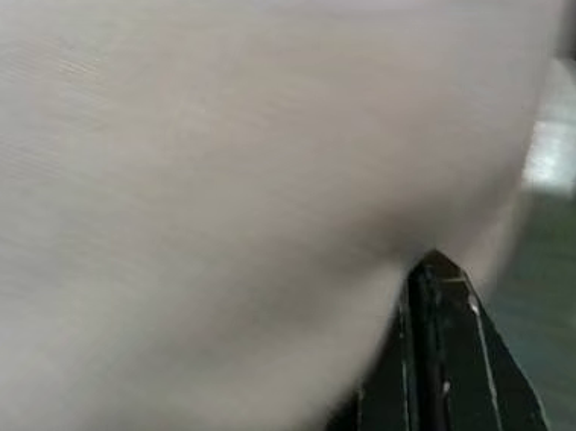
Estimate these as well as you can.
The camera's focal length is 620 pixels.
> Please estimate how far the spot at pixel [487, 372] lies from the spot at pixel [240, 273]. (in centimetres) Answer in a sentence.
That's roughly 3.1 centimetres.
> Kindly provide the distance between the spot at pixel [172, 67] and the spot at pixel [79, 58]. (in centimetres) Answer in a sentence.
It's about 1.0 centimetres.
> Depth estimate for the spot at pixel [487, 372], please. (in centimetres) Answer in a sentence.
I'd estimate 7.2 centimetres.
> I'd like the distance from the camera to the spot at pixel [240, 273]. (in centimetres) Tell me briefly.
6.9 centimetres, roughly.
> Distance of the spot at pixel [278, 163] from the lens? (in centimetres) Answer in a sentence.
It's about 7.0 centimetres away.
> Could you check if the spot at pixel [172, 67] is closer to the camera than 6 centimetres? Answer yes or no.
No.
